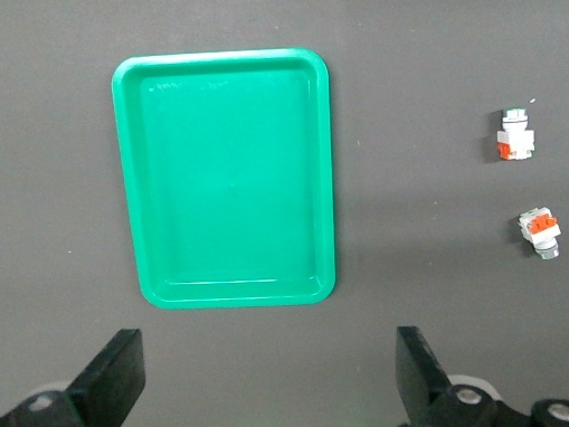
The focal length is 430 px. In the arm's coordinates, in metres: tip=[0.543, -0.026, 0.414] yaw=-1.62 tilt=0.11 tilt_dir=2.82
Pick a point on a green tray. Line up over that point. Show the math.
Green tray: at (224, 178)
Where the gripper would land: (299, 179)
Gap right in the image ~ -0.100 m
Gap up in the image ~ 0.002 m
Image right, in the arm's axes = (cos(yaw), sin(yaw)) = (cos(-1.62), sin(-1.62)) = (-0.049, -0.999)
Image up, in the arm's axes = (-sin(yaw), cos(yaw)) = (0.999, -0.049)
Move = gap right * image right + gap up * image up = -0.100 * (-0.049, -0.999) + 0.002 * (0.999, -0.049) = (0.007, 0.100) m
Goal = tip + move = (0.543, -0.026) + (0.007, 0.100) = (0.550, 0.074) m
Length of the move = sqrt(0.007**2 + 0.100**2) = 0.100 m
Lined up before the move (within 0.02 m)? 0.100 >= 0.02, so no
